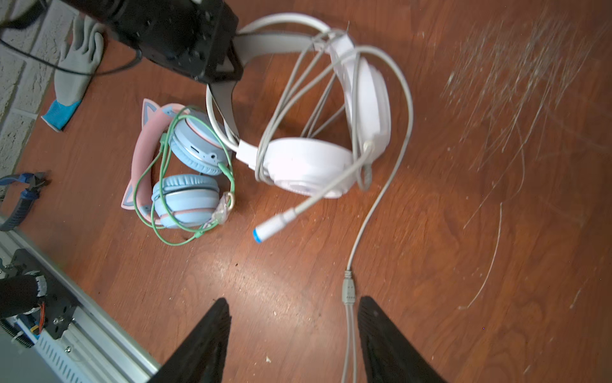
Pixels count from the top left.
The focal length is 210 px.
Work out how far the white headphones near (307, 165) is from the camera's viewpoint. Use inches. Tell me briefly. Maybe 7.1 inches.
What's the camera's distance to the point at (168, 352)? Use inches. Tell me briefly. The camera is 12.8 inches from the point at (168, 352).
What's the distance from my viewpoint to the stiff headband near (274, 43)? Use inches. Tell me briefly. The stiff headband near (274, 43) sits about 9.7 inches away.
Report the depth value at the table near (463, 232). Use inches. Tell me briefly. Roughly 9.4 inches from the viewpoint.
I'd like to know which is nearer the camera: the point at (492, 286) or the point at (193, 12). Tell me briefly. That's the point at (193, 12).
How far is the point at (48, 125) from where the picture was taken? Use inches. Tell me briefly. The point at (48, 125) sits about 18.8 inches away.
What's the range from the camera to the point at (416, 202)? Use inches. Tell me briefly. Approximately 10.0 inches.
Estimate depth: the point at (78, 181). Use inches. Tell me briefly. Roughly 16.8 inches from the viewpoint.
